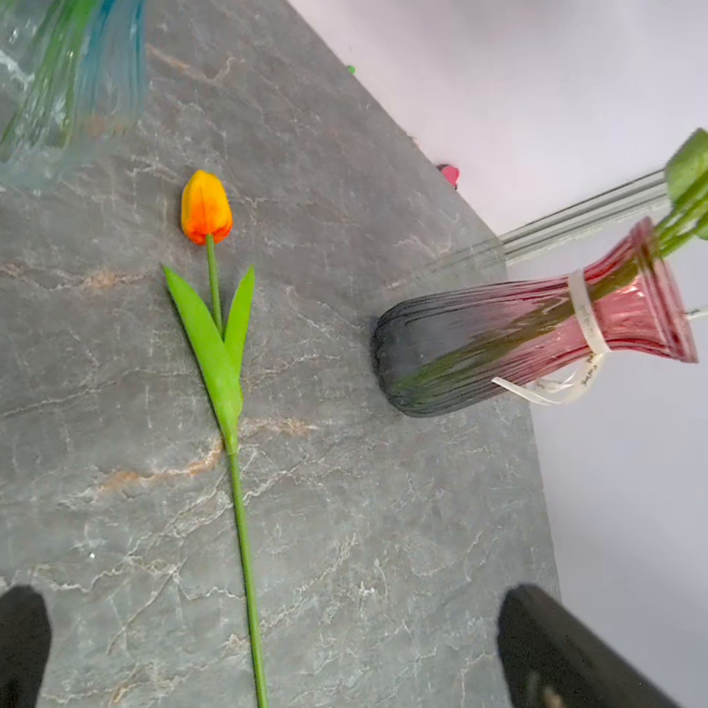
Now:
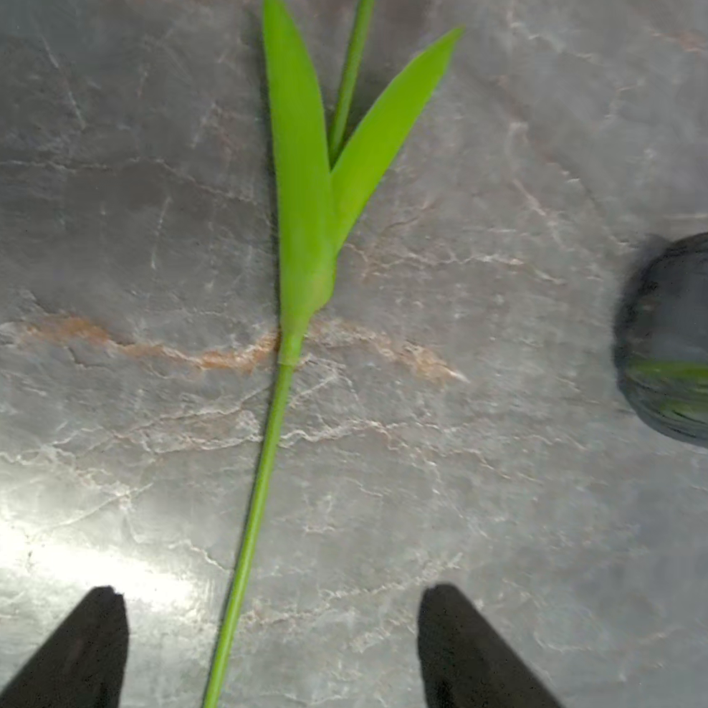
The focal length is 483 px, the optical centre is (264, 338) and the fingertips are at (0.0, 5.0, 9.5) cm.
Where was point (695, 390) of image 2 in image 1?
[422, 387]
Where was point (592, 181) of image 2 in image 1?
[332, 301]
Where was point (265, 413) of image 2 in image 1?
[230, 488]
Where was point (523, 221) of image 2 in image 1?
[310, 333]
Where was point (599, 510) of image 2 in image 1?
[411, 477]
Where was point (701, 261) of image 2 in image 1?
[395, 323]
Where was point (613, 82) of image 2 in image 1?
[321, 252]
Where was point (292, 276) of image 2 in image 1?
[221, 403]
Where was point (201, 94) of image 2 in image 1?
[147, 327]
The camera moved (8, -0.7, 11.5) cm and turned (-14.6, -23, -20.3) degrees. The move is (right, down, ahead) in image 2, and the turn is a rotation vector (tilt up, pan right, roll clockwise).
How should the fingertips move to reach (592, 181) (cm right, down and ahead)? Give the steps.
Match in image 1: (332, 301)
Lens distortion: small, but non-square pixels can throw off triangulation
Depth ≈ 22.8 cm
Right of the camera ≈ 15.5 cm
Down from the camera ≈ -6.9 cm
Offset = (right, down, depth) − fingertips = (15.5, -6.9, 22.8) − (0.0, 5.0, 9.5) = (15.5, -11.9, 13.3) cm
Between the fingers? no
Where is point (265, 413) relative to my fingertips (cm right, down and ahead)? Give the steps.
Match in image 1: (230, 488)
Lens distortion: small
Corrected for the turn = (230, 488) rotated by (14.6, 23, 20.3) degrees = (395, 378)
Disparity in x = 395 − 265 = 130 px
Pixels from centre = 395 − 264 = 131 px
Depth = (focal length × move right − pixels from centre × move ahead) ÷ disparity = (483 × 8 − 131 × 11.5) ÷ 130 = (3864 − 1506.5) ÷ 130 = 2357.5 ÷ 130 = 18.1 cm
Right of the camera ≈ 0.0 cm
Down from the camera ≈ 2.6 cm
Offset = (right, down, depth) − fingertips = (0.0, 2.6, 18.1) − (0.0, 5.0, 9.5) = (0.0, -2.4, 8.6) cm
Between the fingers? no
